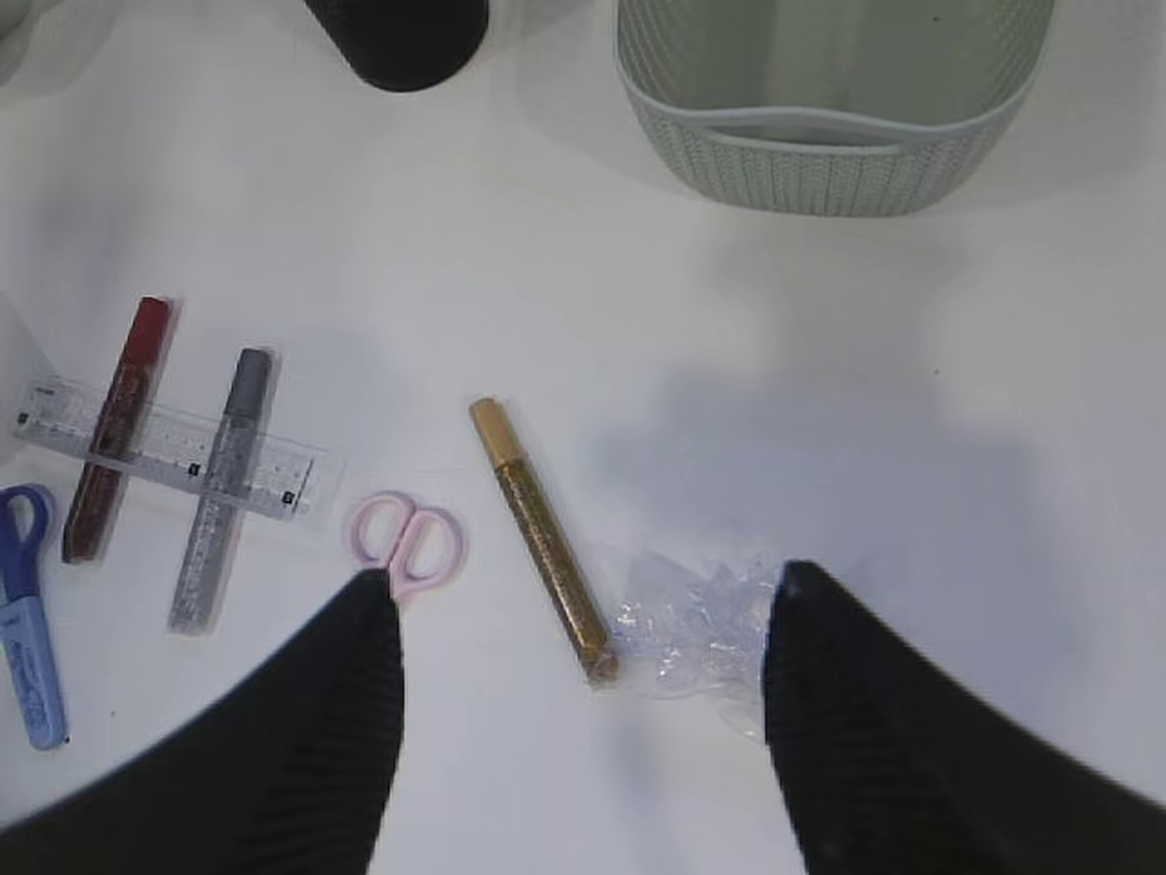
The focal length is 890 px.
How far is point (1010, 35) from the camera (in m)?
0.354
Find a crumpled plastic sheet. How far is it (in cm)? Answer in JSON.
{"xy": [700, 629], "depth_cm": 35.4}
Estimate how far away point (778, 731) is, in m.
0.112
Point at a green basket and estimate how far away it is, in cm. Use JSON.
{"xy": [831, 82], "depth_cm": 40.2}
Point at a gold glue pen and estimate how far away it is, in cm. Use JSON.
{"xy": [540, 540], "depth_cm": 36.5}
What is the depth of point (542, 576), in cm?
36.5
